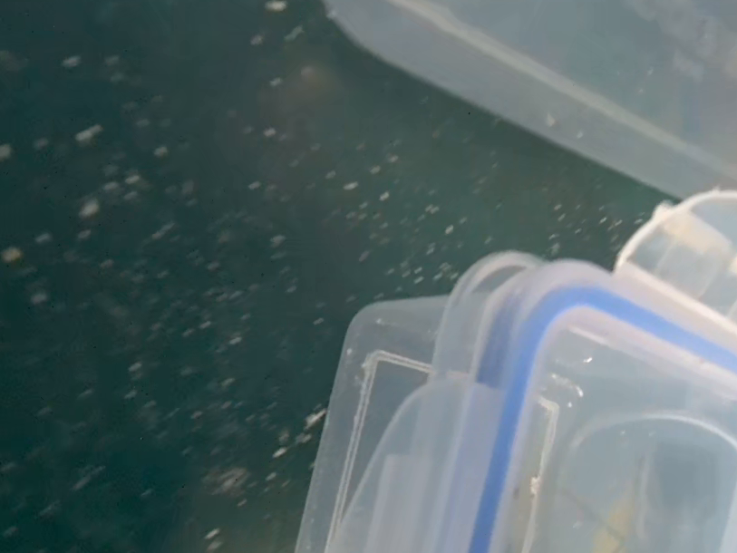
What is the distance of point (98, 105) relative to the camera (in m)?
0.10

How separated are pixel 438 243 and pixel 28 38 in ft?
0.25

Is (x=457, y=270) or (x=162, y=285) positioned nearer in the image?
(x=162, y=285)

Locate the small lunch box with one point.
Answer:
(511,552)

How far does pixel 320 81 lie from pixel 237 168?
0.87 inches

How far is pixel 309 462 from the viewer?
11.8 cm

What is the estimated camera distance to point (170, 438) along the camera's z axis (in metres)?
0.11

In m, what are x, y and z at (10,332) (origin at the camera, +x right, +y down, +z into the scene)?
(-0.053, 0.009, 0.096)

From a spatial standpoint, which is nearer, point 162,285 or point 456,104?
point 162,285

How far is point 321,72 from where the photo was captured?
4.68 inches

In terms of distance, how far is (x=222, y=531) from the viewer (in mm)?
110

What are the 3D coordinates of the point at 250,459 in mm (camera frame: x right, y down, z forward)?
(-22, 33, 112)

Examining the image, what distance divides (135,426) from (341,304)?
0.04 meters

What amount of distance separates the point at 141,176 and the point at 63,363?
3.0 cm

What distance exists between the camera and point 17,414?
0.10m

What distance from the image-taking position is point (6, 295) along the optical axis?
0.10 meters

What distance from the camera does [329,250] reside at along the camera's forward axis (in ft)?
0.39

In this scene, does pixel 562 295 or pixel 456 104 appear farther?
pixel 456 104
